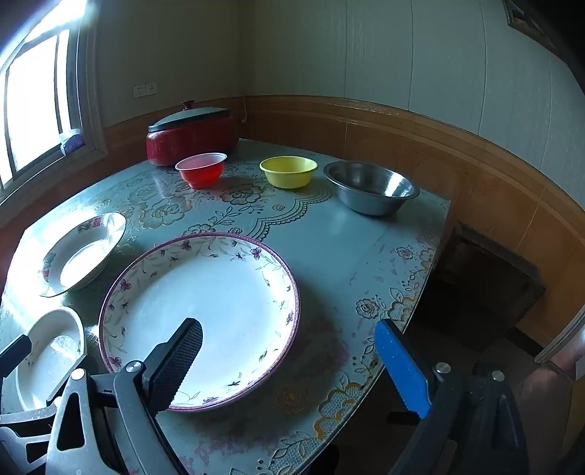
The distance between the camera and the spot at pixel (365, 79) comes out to 90 centimeters.
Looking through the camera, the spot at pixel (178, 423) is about 13 centimeters away.
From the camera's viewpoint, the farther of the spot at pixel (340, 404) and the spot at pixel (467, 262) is the spot at pixel (467, 262).
